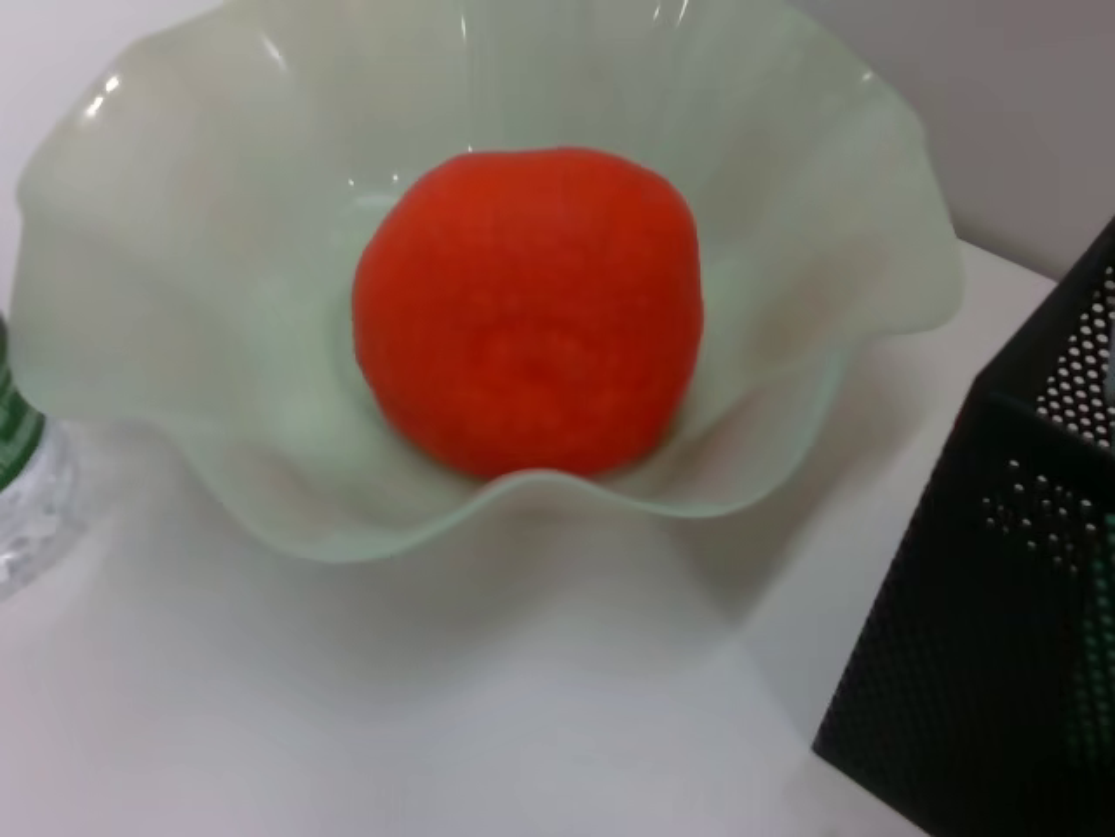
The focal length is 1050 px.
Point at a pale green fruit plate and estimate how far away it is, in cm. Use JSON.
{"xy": [206, 199], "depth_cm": 28.3}
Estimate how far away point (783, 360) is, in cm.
26.1
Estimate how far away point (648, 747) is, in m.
0.216
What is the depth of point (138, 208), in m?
0.266
